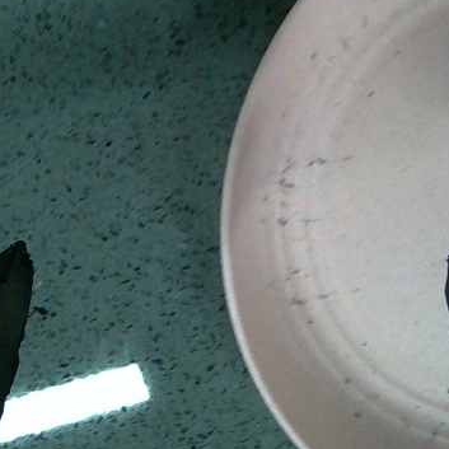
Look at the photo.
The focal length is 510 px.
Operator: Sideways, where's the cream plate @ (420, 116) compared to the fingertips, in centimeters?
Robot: right 6.9 cm
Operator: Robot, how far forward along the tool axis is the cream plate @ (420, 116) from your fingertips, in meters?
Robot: about 0.078 m
